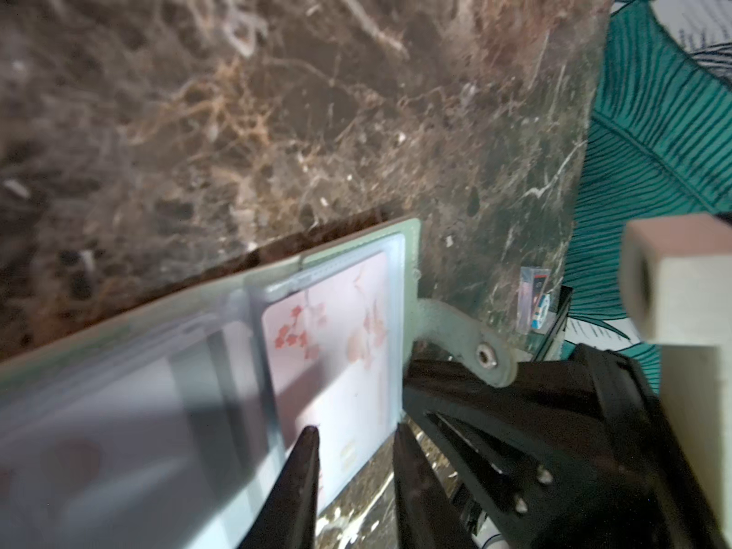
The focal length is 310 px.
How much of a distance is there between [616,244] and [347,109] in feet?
1.692

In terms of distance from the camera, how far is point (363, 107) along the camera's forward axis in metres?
0.103

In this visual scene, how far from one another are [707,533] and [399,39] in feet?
0.575

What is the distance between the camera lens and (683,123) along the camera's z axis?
14.53 inches

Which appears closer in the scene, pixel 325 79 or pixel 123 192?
pixel 123 192

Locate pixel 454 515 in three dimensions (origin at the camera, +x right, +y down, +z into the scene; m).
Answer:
(0.018, 0.045, 0.064)

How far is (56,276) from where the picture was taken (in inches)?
2.20

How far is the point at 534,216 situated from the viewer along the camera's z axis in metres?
0.279

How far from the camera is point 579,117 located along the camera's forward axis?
0.318 meters

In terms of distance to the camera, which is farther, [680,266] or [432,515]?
[680,266]

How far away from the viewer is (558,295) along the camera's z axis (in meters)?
0.448

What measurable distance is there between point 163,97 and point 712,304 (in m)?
0.140

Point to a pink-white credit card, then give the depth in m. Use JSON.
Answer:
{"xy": [331, 341], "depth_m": 0.104}

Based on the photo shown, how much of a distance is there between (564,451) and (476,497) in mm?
54

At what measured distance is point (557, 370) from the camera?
0.465 ft

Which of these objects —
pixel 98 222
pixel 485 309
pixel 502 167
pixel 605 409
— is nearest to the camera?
pixel 98 222

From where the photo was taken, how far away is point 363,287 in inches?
4.35

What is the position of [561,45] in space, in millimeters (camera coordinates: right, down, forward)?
(146, -161, 232)
